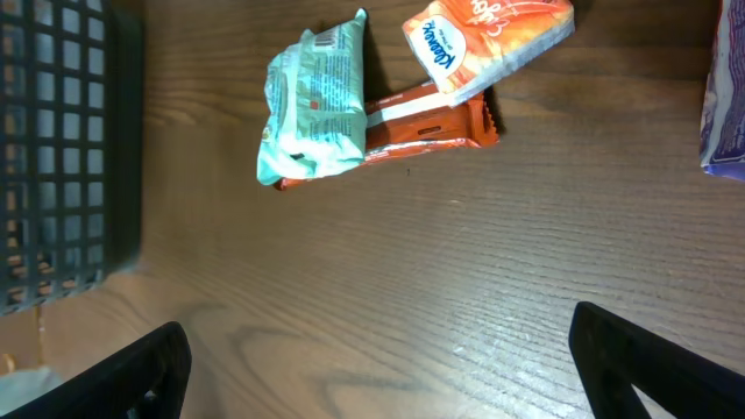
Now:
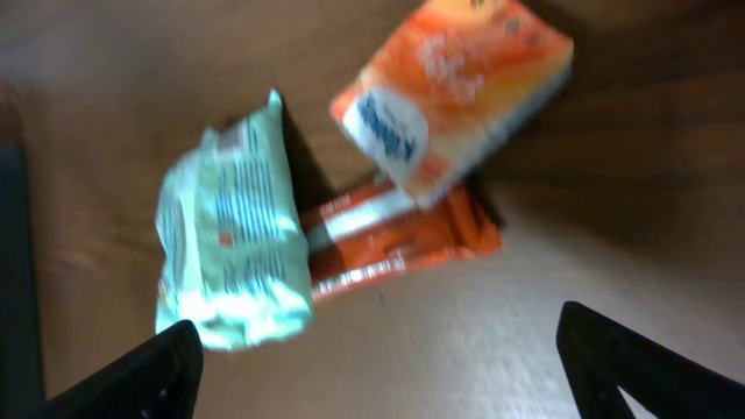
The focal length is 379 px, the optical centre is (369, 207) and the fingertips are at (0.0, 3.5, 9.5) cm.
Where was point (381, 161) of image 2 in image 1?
[429, 68]
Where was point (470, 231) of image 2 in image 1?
[479, 129]
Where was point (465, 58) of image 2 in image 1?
[501, 6]
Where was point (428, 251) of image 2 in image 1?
[448, 139]
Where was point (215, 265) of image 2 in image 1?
[305, 120]
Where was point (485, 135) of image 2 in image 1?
[503, 61]
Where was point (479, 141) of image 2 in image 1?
[497, 64]
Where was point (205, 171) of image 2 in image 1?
[305, 56]
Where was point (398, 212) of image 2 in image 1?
[433, 108]
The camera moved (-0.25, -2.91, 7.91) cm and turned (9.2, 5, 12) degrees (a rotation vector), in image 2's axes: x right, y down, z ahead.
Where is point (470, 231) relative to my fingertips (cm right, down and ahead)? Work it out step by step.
In image 1: (479, 129)
Lens distortion: small
With the camera's turn undone = (479, 129) rotated by (-9.2, -5, -12) degrees = (430, 175)
Disparity in y = 175 - 231 = -56 px
Pixels from centre = 175 - 207 = -32 px
Depth = (focal length × move down - pixels from centre × move ahead) / disparity = (379 × (-2.91) - (-32) × 7.91) / (-56) = (-1102.89 - (-253.12)) / (-56) = -849.77 / (-56) = 15.2 cm
Right of the camera = (x - centre x) × depth / focal length = (470 - 369) × 15.2 / 379 = 4.1 cm
Down from the camera = (y - centre y) × depth / focal length = (231 - 207) × 15.2 / 379 = 1.0 cm
From the fingertips = (right, down, depth) - fingertips = (4.1, 1.0, 15.2) - (0.0, 3.5, 9.5) = (4.1, -2.5, 5.7) cm
Between the fingers? no
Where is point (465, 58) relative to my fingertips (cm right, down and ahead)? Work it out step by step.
In image 1: (501, 6)
Lens distortion: small
With the camera's turn undone = (501, 6) rotated by (-9.2, -5, -12) degrees = (423, 64)
Disparity in x = 423 - 465 = -42 px
Pixels from centre = 423 - 369 = 54 px
Depth = (focal length × move right - pixels from centre × move ahead) / disparity = (379 × (-0.25) - 54 × 7.91) / (-42) = (-94.75 - 427.14) / (-42) = -521.89 / (-42) = 12.4 cm
Right of the camera = (x - centre x) × depth / focal length = (465 - 369) × 12.4 / 379 = 3.1 cm
Down from the camera = (y - centre y) × depth / focal length = (58 - 207) × 12.4 / 379 = -4.9 cm
From the fingertips = (right, down, depth) - fingertips = (3.1, -4.9, 12.4) - (0.0, 3.5, 9.5) = (3.1, -8.4, 2.9) cm
Between the fingers? no
